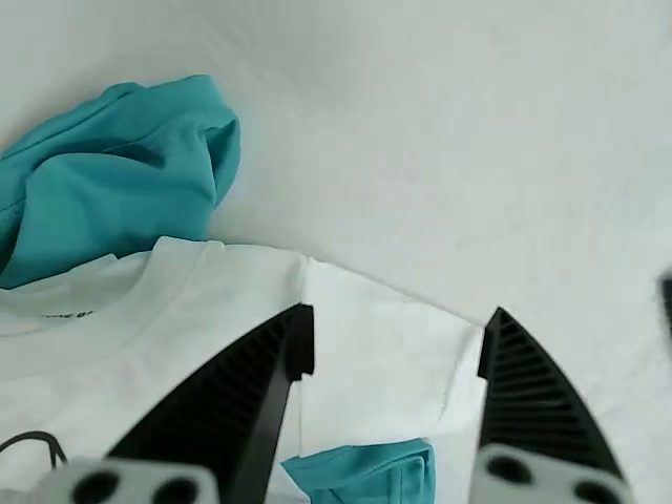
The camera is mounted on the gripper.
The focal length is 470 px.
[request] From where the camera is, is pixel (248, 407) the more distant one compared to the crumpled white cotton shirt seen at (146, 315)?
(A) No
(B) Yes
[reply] A
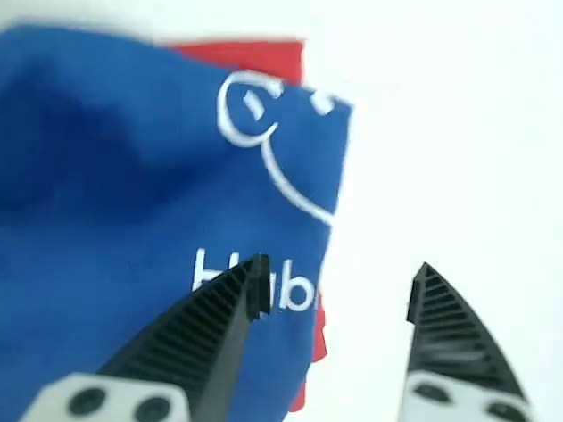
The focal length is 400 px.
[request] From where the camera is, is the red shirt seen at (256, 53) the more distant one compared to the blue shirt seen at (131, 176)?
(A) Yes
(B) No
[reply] A
